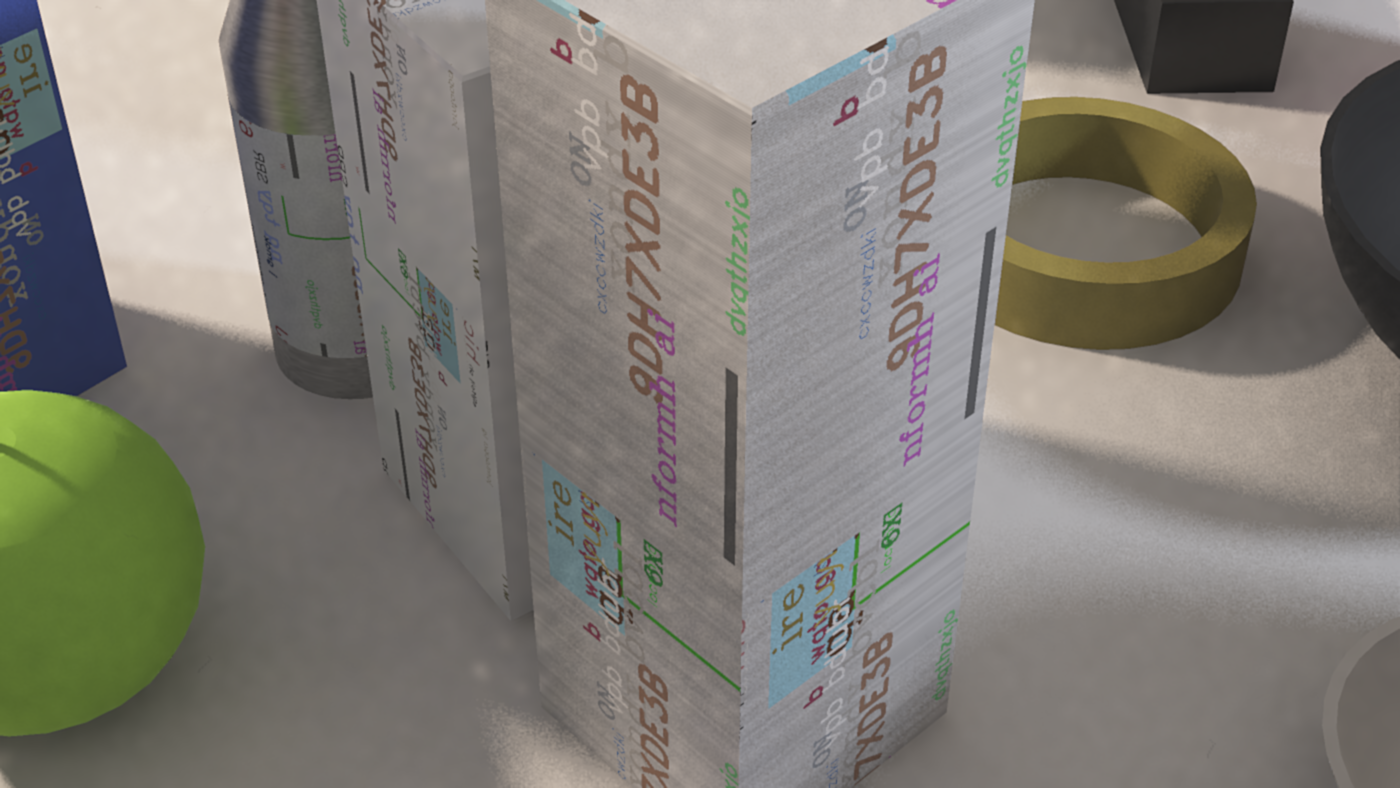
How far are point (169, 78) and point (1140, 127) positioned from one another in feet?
1.061

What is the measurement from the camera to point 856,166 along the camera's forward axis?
1.097ft

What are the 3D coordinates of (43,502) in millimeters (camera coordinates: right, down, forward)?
(-140, 23, 428)

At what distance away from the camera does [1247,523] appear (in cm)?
52.1

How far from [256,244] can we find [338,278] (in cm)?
2.7

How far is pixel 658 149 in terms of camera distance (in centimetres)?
33.1

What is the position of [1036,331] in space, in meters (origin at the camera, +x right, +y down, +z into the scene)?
(0.096, -0.018, 0.575)

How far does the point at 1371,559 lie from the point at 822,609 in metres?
0.182

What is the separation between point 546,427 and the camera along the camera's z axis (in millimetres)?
406

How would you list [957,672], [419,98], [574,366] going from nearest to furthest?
[574,366] < [419,98] < [957,672]

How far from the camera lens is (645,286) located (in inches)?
13.90

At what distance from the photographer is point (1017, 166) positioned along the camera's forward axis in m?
0.631

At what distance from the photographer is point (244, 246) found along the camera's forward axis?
24.05 inches

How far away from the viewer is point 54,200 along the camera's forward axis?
521 millimetres

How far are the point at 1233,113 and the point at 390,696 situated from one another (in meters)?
0.354

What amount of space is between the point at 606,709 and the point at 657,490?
0.082 metres

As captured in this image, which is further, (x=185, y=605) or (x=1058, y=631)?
(x=1058, y=631)

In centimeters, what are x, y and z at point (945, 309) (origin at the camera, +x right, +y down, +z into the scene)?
(4.6, -1.6, 37.8)

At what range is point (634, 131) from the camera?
0.333m

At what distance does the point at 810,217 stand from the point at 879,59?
2.8cm

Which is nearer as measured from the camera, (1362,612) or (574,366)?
(574,366)

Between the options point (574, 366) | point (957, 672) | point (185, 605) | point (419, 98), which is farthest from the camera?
point (957, 672)

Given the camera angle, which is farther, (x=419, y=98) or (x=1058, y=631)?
(x=1058, y=631)
